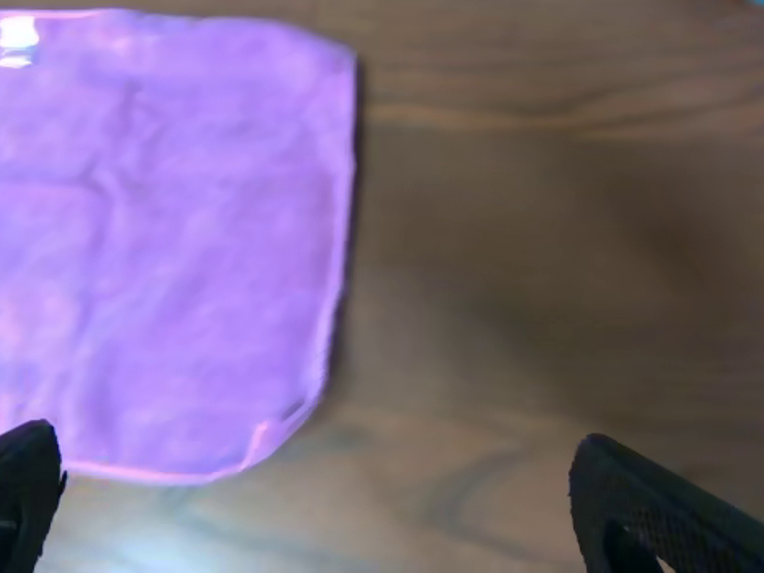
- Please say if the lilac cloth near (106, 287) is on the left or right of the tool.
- left
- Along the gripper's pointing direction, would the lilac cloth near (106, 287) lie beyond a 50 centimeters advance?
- no
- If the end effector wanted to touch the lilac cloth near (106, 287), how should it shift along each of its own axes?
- 12.1 centimeters to the left, 6.1 centimeters down, 20.3 centimeters forward
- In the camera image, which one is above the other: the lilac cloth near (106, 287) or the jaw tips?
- the lilac cloth near (106, 287)
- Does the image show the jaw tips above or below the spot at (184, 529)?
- above
